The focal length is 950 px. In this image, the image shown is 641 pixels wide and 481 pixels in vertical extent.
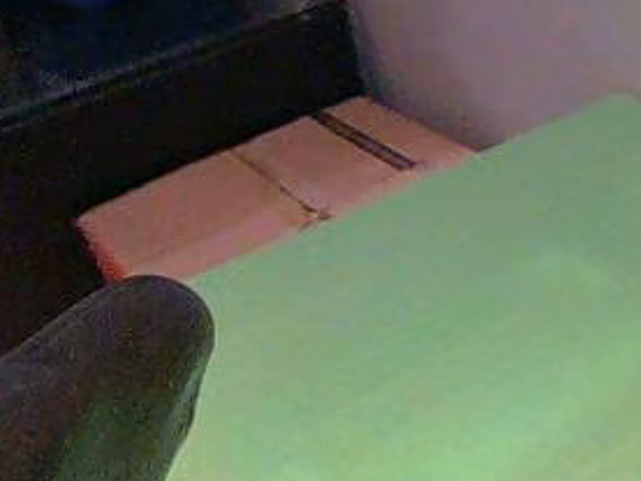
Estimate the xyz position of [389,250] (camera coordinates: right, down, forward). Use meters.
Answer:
(0.041, 0.007, 0.551)

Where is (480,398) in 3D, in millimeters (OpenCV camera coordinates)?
(75, 75, 436)

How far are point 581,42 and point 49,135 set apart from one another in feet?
1.47

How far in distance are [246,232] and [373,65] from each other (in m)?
0.26

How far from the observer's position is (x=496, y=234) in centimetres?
54.6

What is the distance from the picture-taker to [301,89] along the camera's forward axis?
3.019 ft

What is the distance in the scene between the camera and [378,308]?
50.6cm

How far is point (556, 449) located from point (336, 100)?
594mm

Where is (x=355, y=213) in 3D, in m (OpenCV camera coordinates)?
(0.022, -0.016, 0.594)

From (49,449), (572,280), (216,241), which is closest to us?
(49,449)

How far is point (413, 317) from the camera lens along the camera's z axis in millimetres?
495

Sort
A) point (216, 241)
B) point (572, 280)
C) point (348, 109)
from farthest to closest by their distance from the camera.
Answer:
point (348, 109)
point (216, 241)
point (572, 280)

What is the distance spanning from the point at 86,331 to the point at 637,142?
571 millimetres

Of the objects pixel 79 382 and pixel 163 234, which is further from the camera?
pixel 163 234

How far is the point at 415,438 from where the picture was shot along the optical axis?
1.384 ft

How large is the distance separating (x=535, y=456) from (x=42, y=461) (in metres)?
0.36

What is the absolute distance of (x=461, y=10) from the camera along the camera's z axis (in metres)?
0.79

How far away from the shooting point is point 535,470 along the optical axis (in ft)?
1.29

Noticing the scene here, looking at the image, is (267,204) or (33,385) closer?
(33,385)

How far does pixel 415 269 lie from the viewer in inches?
20.91

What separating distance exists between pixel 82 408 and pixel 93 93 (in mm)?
794

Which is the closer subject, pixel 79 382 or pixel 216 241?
pixel 79 382

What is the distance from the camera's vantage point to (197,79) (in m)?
0.87
